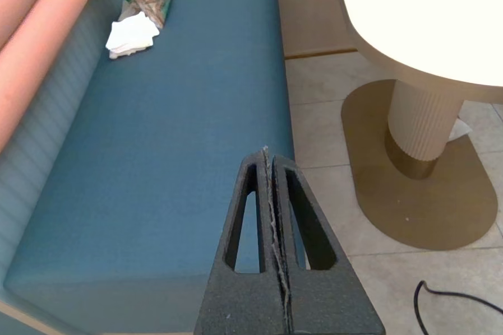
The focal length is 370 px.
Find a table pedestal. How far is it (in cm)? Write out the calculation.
Location: (423, 183)
Edges: (355, 186), (471, 145)
Size in pixels = √((471 - 355)² + (186 - 145)²) = 123 px
Physical size ≈ 41.1 cm
Distance from the camera = focal length · physical size / size in pixels = 370 · 41.1 / 123 = 123.6 cm
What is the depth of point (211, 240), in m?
0.615
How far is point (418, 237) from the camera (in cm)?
102.7
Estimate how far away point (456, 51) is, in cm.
37.2
